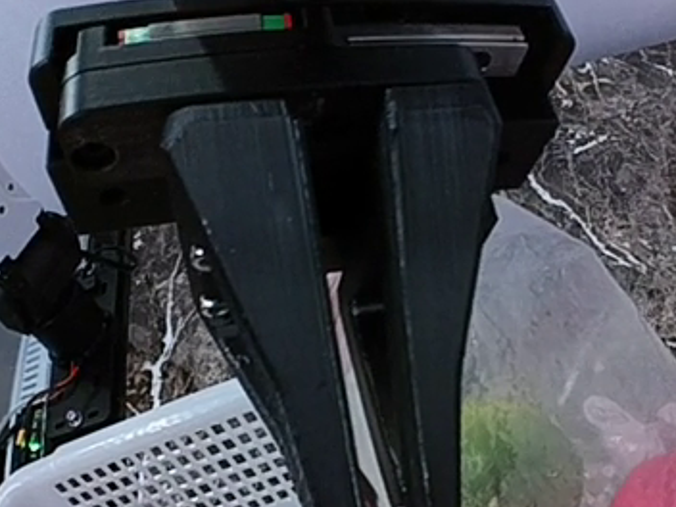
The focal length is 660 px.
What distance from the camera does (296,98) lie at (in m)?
0.101

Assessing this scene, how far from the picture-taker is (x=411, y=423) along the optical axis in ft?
0.314

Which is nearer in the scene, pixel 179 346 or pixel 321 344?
pixel 321 344

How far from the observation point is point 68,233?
0.498 m

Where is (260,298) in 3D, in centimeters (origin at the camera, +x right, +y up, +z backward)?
(-1.1, -0.6, -9.2)

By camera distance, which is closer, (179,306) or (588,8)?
(179,306)

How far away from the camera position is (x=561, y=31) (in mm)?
118

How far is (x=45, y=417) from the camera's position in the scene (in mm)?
526

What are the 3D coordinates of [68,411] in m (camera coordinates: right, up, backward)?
(-0.232, -0.129, -0.518)

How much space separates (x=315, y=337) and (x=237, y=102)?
1.45 inches

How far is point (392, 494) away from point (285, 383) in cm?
2.7

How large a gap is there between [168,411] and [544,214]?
33.8 cm

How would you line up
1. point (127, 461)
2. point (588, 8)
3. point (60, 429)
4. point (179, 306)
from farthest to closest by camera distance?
1. point (588, 8)
2. point (179, 306)
3. point (60, 429)
4. point (127, 461)

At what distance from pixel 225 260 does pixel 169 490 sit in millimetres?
334

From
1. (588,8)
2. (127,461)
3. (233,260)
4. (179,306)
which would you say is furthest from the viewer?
(588,8)

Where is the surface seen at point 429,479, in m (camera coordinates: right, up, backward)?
(0.013, -0.033, -0.093)

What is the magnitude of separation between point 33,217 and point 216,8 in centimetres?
41.6

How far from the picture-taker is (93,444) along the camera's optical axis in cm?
36.1

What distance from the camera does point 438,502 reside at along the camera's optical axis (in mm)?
93

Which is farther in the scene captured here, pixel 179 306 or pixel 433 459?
pixel 179 306

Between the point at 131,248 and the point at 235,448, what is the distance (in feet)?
1.131

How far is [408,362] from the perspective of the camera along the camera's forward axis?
0.315ft

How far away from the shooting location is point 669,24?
69.0 cm
